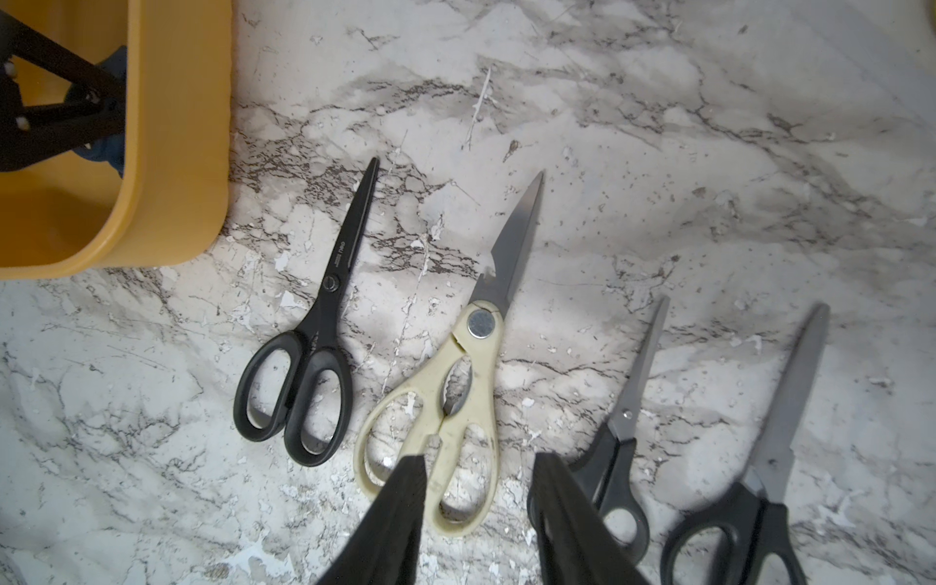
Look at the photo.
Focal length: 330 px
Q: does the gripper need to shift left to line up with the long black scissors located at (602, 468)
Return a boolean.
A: false
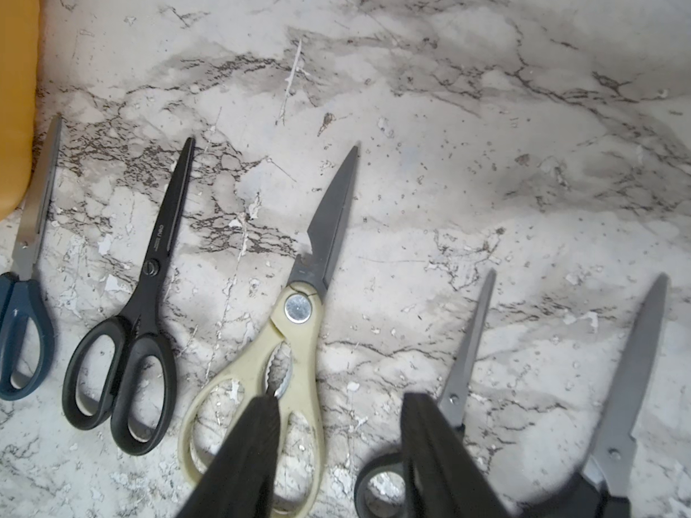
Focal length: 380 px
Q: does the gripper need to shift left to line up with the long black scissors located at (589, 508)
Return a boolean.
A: false
